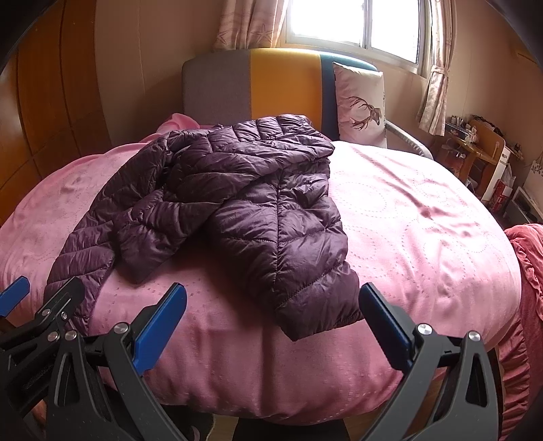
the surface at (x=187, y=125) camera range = 100 cm
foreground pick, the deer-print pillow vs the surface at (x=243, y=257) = The surface at (x=243, y=257)
